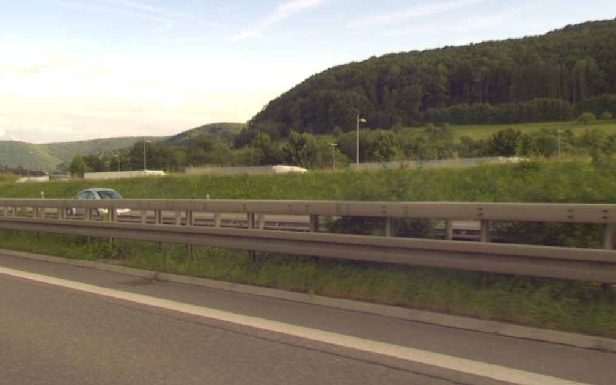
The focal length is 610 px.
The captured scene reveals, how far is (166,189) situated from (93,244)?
36088mm

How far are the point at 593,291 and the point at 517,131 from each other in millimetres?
75193

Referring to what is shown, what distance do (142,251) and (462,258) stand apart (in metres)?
7.65

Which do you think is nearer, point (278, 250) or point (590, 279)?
point (590, 279)

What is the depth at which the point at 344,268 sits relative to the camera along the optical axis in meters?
8.89

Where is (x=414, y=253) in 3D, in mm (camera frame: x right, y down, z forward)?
(1254, 690, 7136)

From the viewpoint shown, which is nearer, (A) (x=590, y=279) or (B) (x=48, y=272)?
(A) (x=590, y=279)

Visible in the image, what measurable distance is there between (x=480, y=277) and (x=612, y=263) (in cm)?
159

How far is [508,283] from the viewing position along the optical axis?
7.20 meters

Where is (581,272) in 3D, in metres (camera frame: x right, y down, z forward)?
(2.61, 0.74, 5.76)

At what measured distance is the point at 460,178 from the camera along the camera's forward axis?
31418 millimetres

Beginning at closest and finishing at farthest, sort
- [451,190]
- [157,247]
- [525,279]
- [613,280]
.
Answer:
[613,280] → [525,279] → [157,247] → [451,190]

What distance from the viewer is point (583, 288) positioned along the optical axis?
6463 millimetres

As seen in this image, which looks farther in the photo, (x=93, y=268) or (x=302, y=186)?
(x=302, y=186)

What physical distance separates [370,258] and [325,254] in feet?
2.45

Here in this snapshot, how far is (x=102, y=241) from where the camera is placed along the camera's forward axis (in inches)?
524

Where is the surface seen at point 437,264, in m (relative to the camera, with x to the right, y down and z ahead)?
(1.46, 0.78, 6.79)

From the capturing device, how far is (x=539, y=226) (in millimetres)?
7267

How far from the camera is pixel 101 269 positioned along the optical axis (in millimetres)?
11144

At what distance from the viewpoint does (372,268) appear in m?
8.21

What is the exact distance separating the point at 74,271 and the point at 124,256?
120 cm

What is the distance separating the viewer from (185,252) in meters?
10.7

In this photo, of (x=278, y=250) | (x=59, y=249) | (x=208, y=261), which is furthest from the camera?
(x=59, y=249)
